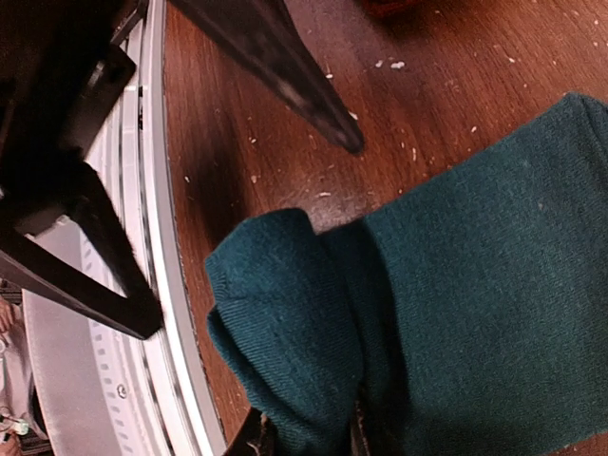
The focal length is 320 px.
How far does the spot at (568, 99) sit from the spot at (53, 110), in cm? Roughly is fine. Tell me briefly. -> Best guess: 15 cm.
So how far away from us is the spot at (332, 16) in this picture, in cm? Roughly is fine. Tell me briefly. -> Maybe 11 cm.
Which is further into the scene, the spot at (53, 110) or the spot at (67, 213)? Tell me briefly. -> the spot at (67, 213)
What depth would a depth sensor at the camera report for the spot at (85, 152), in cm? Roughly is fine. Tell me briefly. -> Estimated at 11 cm.
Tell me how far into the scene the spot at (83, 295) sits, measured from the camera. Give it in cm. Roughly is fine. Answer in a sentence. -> The spot at (83, 295) sits about 8 cm away.
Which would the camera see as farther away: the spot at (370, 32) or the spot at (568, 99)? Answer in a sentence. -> The spot at (370, 32) is more distant.
